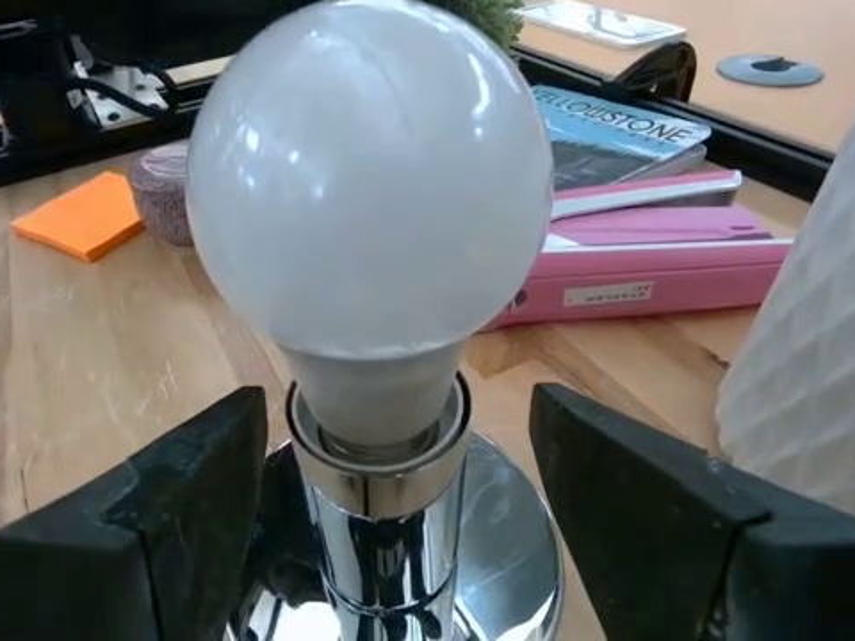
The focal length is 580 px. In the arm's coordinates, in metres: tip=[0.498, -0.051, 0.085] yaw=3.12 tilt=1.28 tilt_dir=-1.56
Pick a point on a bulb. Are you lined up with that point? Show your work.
Bulb: pixel (369, 193)
Spot straight below the gripper: (422, 632)
Offset right in the image: about -0.003 m
Offset up in the image: about -0.023 m, ignoring height (the point only appears above the landing spot because of the viewpoint)
Image right, in the arm's axes = (cos(yaw), sin(yaw)) = (cos(3.12), sin(3.12)) = (-1.000, 0.022)
Image up, in the arm's axes = (-sin(yaw), cos(yaw)) = (-0.022, -1.000)
Move = offset right * image right + offset up * image up = -0.003 * (-1.000, 0.022) + (-0.023) * (-0.022, -1.000) = (0.004, 0.023) m
Goal = tip + move = (0.498, -0.051) + (0.004, 0.023) = (0.502, -0.028) m
Distance to move = sqrt(0.004^2 + 0.023^2) = 0.023 m
Lined up (within 0.02 m)? 0.023 >= 0.02, so no
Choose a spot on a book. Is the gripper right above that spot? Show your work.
Book: pixel (618, 141)
Spot straight below the gripper: (422, 632)
Offset right in the image: about 0.149 m
Offset up in the image: about 0.277 m
Image right, in the arm's axes = (cos(yaw), sin(yaw)) = (cos(3.12), sin(3.12)) = (-1.000, 0.022)
Image up, in the arm's axes = (-sin(yaw), cos(yaw)) = (-0.022, -1.000)
Move = offset right * image right + offset up * image up = 0.149 * (-1.000, 0.022) + 0.277 * (-0.022, -1.000) = (-0.155, -0.274) m
Goal = tip + move = (0.498, -0.051) + (-0.155, -0.274) = (0.343, -0.325) m
Distance to move = sqrt((-0.155)^2 + (-0.274)^2) = 0.315 m
Lined up (within 0.02 m)? 0.315 >= 0.02, so no
